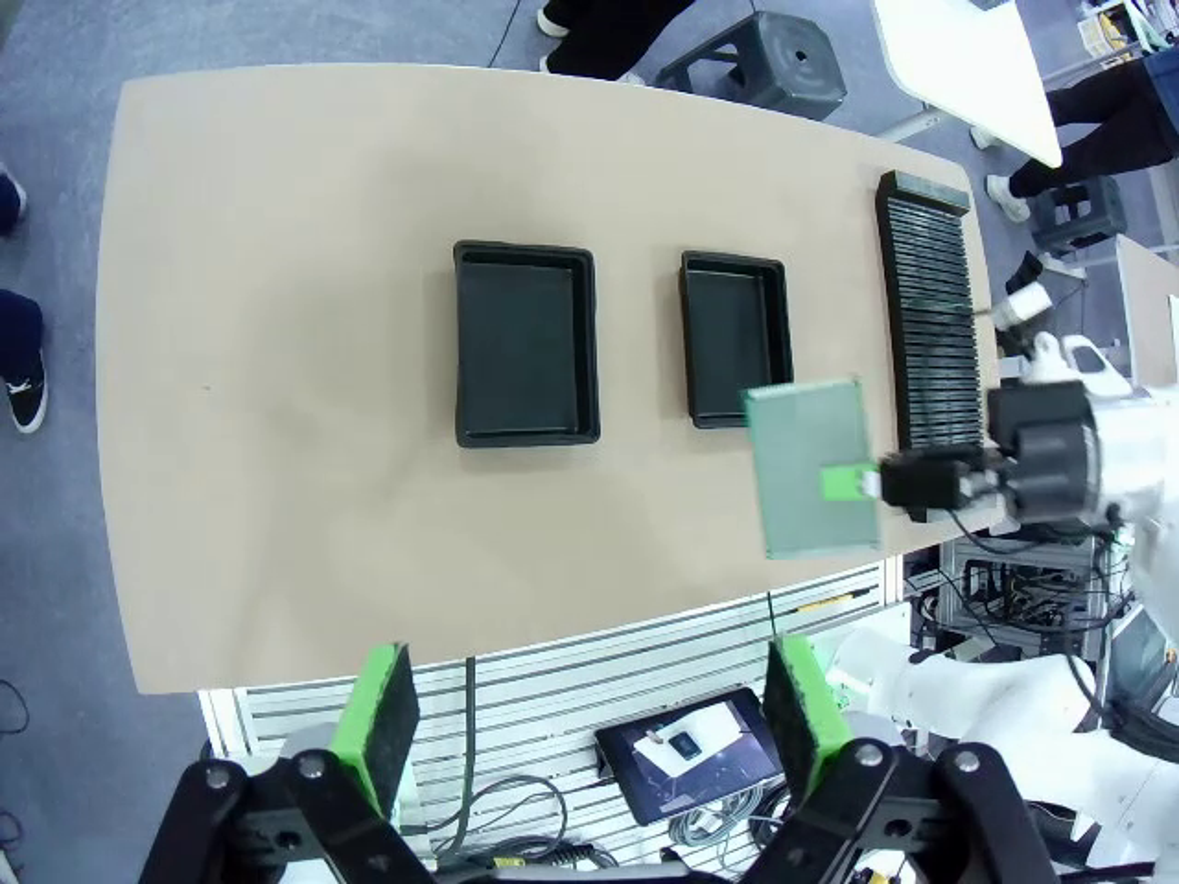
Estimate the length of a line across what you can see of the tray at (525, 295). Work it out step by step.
Physical span ≈ 12.9 cm
Edges: (458, 344), (593, 343)
Span in the image = √((593 − 458)² + (344 − 343)²) = 135 px
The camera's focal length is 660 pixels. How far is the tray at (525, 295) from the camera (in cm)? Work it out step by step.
Distance = focal length × physical span ÷ span in the image = 660 × 12.9 ÷ 135 = 63.1 cm
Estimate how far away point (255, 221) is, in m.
0.533
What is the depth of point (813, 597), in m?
0.944
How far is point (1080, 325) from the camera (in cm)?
264.9
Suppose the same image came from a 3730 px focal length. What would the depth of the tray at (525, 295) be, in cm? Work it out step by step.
Distance = focal length × physical span ÷ span in the image = 3730 × 12.9 ÷ 135 = 356.4 cm
